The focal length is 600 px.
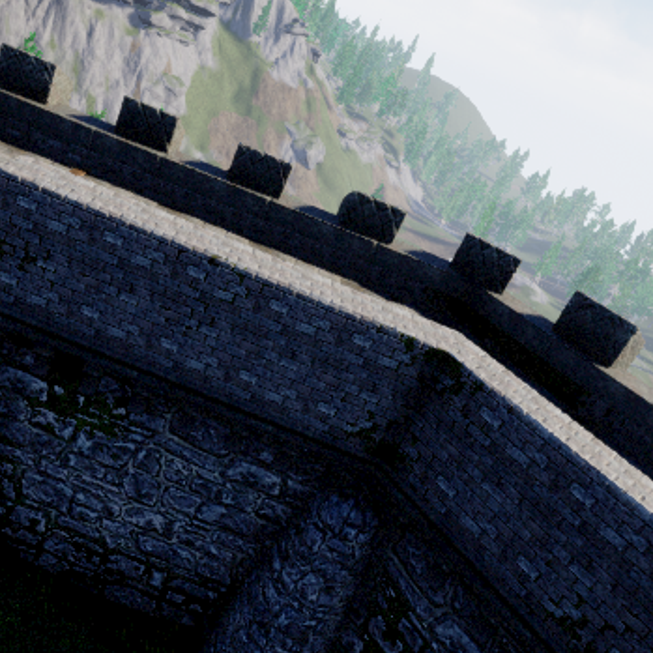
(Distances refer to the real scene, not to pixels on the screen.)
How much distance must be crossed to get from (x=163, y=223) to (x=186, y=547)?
726cm

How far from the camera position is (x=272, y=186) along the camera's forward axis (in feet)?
44.5

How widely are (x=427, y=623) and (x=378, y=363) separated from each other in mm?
4829

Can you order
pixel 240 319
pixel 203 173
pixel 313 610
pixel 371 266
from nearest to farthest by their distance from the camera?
pixel 240 319, pixel 313 610, pixel 203 173, pixel 371 266

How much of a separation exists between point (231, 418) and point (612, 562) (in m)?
6.22

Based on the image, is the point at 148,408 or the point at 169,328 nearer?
the point at 169,328

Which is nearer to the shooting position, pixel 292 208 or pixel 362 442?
pixel 362 442

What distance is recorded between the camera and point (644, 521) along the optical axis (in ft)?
28.7

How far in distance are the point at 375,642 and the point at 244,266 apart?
7808 millimetres

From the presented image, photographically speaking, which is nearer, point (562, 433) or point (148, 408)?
point (562, 433)

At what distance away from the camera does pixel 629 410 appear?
41.2 feet

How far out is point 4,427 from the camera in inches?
478

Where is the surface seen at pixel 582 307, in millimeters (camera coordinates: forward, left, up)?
(13199, -5268, 512)

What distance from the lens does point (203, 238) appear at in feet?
33.2

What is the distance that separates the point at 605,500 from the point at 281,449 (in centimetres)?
535

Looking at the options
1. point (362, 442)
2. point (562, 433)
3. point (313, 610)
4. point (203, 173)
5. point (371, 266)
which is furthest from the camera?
point (371, 266)

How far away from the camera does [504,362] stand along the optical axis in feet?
45.6

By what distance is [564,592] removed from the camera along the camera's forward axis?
31.4 feet

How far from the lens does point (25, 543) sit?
13.6 metres

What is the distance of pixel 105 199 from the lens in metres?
9.81

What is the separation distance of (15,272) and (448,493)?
8.29m

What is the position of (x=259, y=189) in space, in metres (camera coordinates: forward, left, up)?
(13.61, 1.63, 3.25)

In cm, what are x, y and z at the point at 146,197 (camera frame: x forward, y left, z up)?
(1339, 426, 306)
